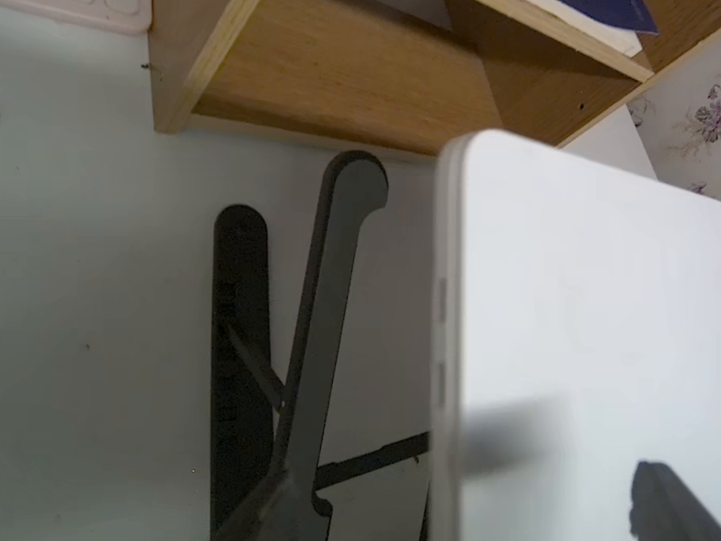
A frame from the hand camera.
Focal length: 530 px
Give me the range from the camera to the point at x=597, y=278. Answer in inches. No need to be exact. 5
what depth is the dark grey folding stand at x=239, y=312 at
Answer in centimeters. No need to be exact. 32
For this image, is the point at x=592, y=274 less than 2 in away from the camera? no
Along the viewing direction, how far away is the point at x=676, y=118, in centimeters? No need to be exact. 78
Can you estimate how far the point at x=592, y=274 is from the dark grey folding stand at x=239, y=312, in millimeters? 221
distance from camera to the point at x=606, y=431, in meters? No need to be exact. 0.13
